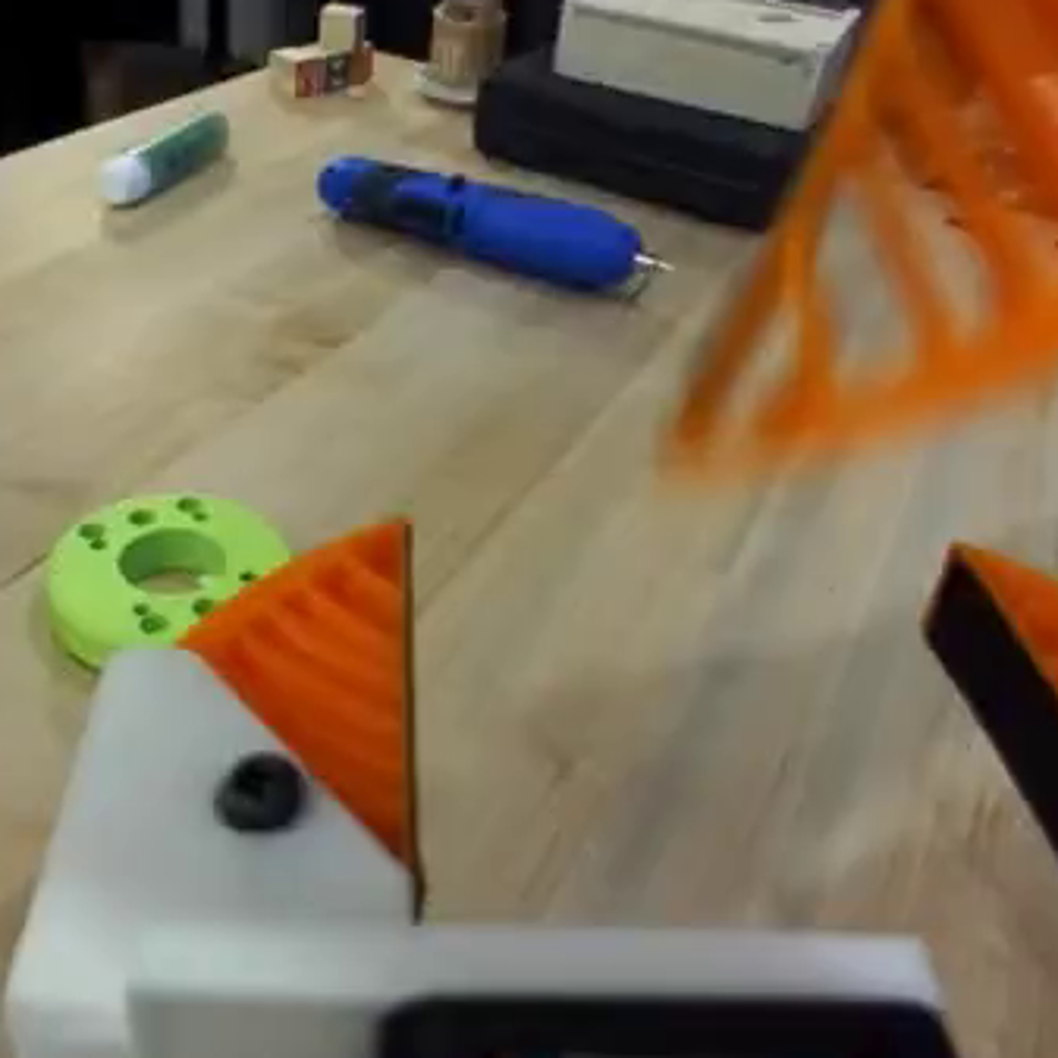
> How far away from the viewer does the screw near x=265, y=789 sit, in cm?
12.5cm.
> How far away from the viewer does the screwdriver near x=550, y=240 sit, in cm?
65.8cm.
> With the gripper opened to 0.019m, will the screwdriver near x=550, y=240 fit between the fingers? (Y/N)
N.
